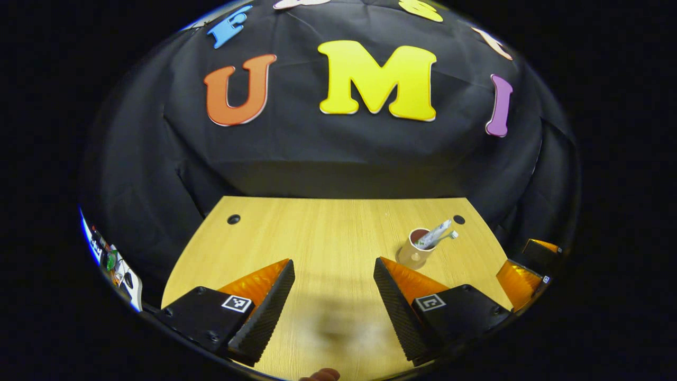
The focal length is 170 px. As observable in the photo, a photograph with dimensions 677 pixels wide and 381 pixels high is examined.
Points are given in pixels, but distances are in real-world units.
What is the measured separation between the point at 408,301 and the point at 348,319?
0.831 feet

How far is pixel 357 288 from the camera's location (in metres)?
0.30

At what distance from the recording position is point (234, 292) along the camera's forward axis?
0.08m

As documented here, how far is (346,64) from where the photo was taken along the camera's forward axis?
0.915 feet

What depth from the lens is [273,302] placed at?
84 millimetres

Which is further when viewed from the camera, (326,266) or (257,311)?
(326,266)

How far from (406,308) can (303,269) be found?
314mm

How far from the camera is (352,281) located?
311 mm

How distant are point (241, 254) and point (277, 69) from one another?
1.715 feet

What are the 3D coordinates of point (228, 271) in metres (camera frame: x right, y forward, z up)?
(-0.266, 0.309, -0.217)

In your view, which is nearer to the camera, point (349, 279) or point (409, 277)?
point (409, 277)

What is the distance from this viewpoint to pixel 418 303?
0.07 m

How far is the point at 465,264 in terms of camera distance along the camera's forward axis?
12.07 inches

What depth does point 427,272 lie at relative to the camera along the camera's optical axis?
1.015 ft

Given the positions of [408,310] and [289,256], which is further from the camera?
[289,256]

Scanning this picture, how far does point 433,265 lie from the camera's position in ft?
1.06

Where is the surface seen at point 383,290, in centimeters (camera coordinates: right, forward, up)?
(3.8, 11.6, -9.2)

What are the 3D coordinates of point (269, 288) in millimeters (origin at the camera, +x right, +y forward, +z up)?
(-47, 93, -74)

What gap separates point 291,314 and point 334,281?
0.12 m

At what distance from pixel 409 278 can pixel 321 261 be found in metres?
0.29

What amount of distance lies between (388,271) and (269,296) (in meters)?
0.09

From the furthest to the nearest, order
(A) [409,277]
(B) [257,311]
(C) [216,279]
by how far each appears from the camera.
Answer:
(C) [216,279] → (A) [409,277] → (B) [257,311]

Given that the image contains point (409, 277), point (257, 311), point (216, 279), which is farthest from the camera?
point (216, 279)
